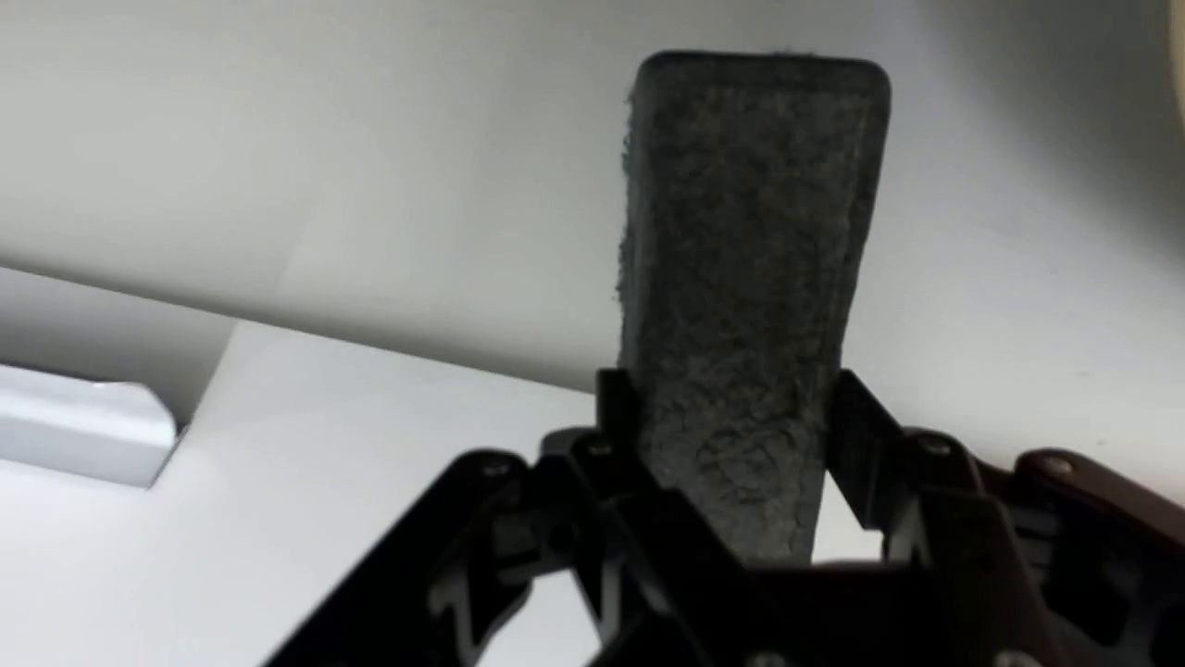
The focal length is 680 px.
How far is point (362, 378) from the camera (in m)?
0.389
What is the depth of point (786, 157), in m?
0.132
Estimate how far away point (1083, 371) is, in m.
0.359
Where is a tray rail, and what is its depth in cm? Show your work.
Location: (82, 422)
Endpoints: (79, 474), (92, 380)
Size in the image = sqrt((92 - 79)**2 + (474 - 380)**2) = 95 px
Real size ~ 4.9 cm
Depth = focal length * real size / size in the image = 680 * 4.9 / 95 = 35.1 cm
